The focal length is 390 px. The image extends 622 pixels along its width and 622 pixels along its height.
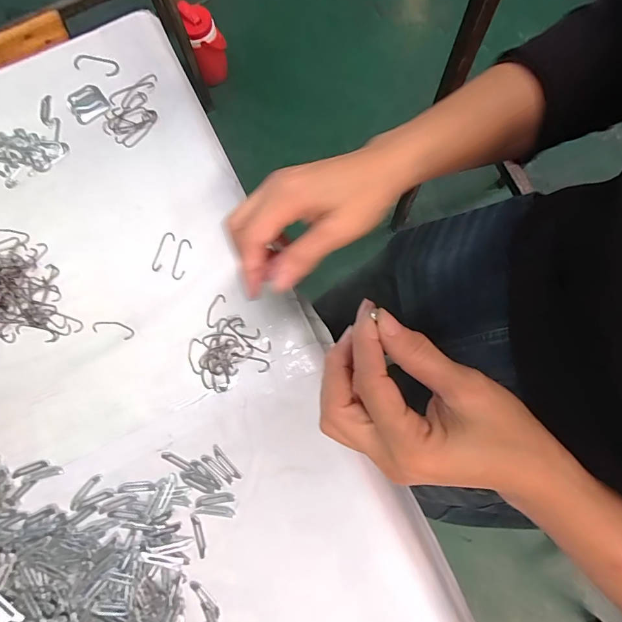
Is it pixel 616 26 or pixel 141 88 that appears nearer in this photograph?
pixel 616 26

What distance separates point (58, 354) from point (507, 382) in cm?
40.8

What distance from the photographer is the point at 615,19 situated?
0.268m

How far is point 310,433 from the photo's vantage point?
338 millimetres

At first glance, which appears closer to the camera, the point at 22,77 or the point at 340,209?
the point at 340,209

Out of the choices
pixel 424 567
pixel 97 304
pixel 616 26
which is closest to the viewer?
pixel 616 26

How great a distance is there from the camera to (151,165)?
0.405 m

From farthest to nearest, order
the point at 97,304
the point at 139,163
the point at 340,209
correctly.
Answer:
the point at 139,163 → the point at 97,304 → the point at 340,209

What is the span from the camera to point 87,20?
38.26 inches

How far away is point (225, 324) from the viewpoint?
362 mm

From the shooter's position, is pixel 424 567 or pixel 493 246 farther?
pixel 493 246

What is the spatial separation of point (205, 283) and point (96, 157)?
0.183 m

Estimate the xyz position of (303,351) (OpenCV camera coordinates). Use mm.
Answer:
(-7, 38, 358)

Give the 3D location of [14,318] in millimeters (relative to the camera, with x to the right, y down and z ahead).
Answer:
(-278, 7, 364)

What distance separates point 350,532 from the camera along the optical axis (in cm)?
31.9

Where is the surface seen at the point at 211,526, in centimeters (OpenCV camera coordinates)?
(-8.3, 18.1, 32.0)

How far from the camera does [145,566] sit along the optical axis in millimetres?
309

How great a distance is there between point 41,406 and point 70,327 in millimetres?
74

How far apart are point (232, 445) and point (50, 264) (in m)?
0.249

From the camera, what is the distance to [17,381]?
350 millimetres

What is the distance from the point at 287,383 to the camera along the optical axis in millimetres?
349

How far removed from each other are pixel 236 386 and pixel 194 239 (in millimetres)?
150
